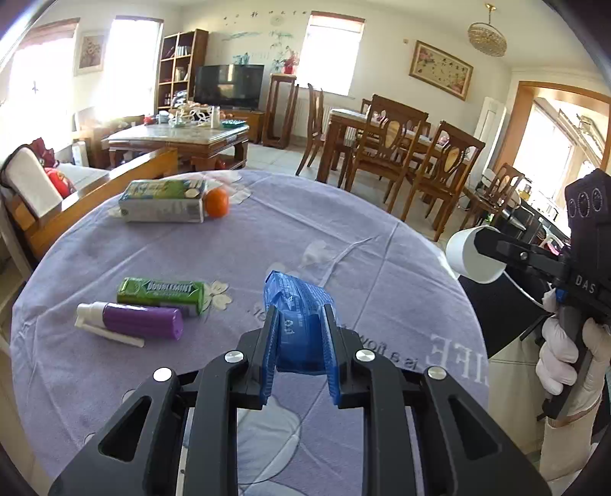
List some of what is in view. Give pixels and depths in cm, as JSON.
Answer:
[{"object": "purple spray bottle", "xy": [133, 321], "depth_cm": 14.1}, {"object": "green-and-white carton", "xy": [164, 202], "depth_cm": 24.5}, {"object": "orange", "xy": [217, 202], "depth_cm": 27.5}, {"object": "green gum pack", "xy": [160, 292], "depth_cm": 16.5}, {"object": "purple tablecloth", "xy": [382, 248], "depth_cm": 29.5}, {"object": "blue packet", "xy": [296, 328], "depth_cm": 11.0}]

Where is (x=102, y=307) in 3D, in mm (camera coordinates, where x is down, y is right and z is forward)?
(43, -161, 138)

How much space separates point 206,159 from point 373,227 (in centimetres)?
164.5

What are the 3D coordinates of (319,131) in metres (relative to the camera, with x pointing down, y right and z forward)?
(-1.305, 0.206, 2.254)

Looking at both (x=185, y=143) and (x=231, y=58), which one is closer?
(x=185, y=143)

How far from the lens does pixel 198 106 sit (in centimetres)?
188.0

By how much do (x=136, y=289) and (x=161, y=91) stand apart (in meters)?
4.562

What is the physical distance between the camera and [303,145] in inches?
128.56

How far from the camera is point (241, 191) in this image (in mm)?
346

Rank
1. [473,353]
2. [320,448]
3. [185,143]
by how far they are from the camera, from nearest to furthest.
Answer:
[320,448], [473,353], [185,143]

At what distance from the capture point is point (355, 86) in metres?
2.704

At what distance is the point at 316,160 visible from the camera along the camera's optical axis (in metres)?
2.739

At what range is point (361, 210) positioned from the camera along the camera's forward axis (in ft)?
1.198

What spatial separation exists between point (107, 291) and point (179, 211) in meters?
0.132

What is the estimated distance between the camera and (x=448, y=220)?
2325mm

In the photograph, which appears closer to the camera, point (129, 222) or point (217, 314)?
point (217, 314)

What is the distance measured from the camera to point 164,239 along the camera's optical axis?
237 millimetres

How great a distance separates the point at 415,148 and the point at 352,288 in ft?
5.608
